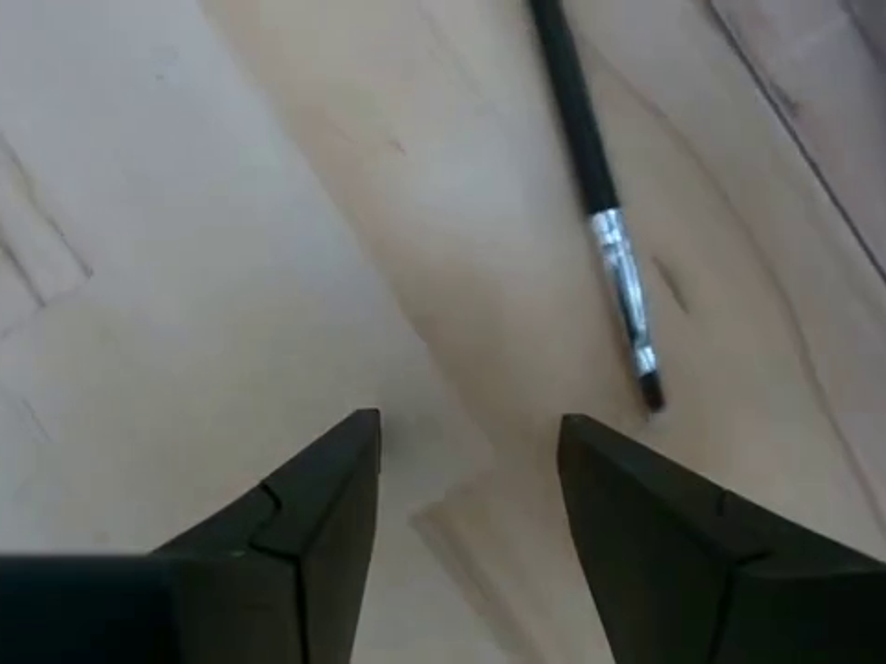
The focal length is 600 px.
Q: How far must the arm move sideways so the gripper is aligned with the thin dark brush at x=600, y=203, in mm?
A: 25 right
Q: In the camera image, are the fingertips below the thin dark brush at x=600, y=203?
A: yes
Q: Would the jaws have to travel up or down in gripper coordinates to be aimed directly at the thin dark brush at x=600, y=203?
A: up
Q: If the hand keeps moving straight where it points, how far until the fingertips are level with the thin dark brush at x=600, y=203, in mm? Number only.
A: 21
